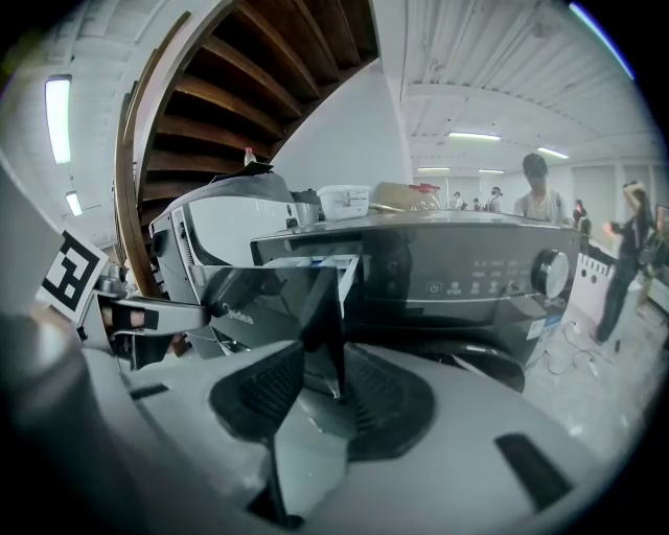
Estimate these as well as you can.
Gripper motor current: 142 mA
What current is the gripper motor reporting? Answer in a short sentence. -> The gripper motor current is 142 mA.
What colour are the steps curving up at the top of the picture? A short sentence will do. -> The steps are brown.
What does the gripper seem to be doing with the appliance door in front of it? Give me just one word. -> Opening
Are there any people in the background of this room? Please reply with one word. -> Yes
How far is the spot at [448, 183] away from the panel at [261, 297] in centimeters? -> about 556.5 centimeters
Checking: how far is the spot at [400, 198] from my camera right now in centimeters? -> about 122.0 centimeters
